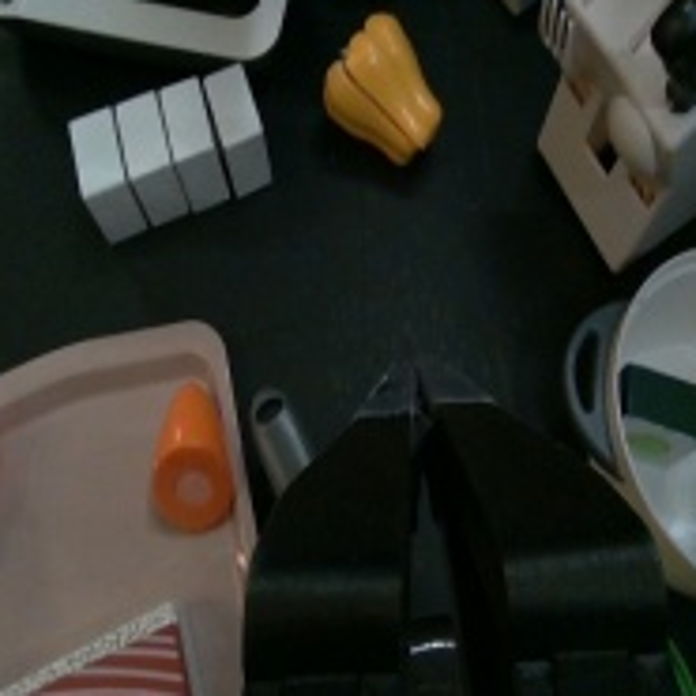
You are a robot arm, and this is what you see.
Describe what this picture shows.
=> A black gripper reaches over a dark surface holding toy food, a row of white blocks, a pink tray, a pale box and a white pot with a grey handle.
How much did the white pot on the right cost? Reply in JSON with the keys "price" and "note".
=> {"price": null, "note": "The photo doesn't show what the pot cost, so I can't tell."}
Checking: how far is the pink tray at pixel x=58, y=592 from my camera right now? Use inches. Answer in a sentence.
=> Relative to the camera, the pink tray at pixel x=58, y=592 sits at a depth of 10.5 inches.
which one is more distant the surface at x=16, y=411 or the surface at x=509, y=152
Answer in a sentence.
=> Of the pair the surface at x=16, y=411 and the surface at x=509, y=152, the one farther out is the surface at x=509, y=152.
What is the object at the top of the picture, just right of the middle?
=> It is a yellow toy bell pepper with a dark seam running along it.
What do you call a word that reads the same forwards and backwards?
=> A word that reads the same in both directions is called a palindrome.
